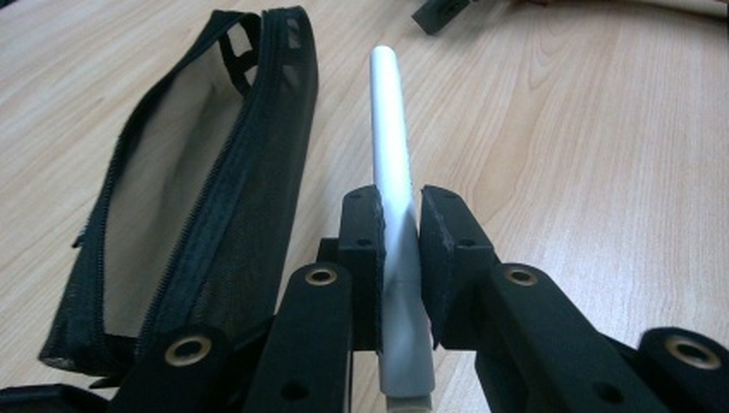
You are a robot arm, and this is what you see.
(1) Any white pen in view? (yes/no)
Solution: Yes
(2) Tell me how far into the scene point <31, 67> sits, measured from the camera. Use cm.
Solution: 29.8 cm
